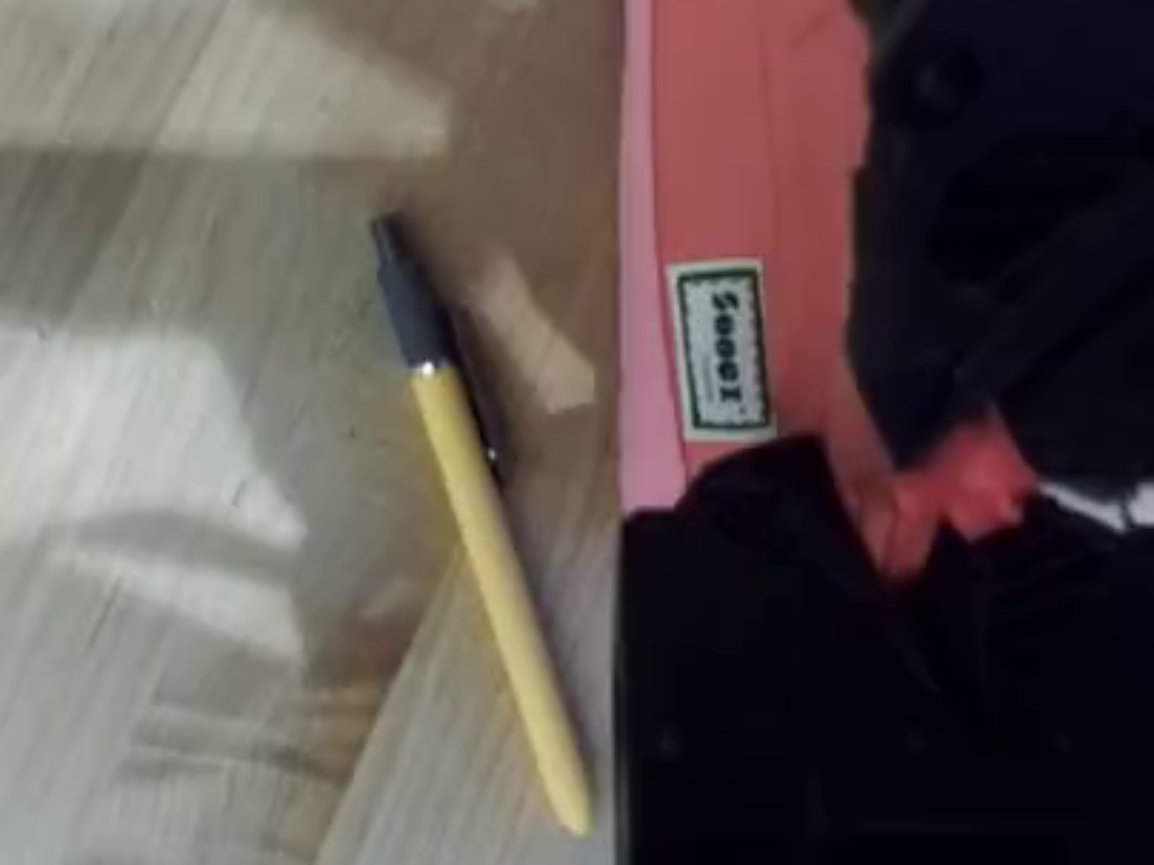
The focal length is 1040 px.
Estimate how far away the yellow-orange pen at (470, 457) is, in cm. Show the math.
Physical span: about 14.8 cm
Opposite edges: (393, 215), (590, 830)
Span in pixels = sqrt((590 - 393)^2 + (830 - 215)^2) = 646 px
Distance from the camera = focal length * physical span / span in pixels = 1040 * 14.8 / 646 = 23.8 cm
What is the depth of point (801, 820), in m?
0.089
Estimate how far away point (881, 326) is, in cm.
15.8
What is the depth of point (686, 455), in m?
0.211
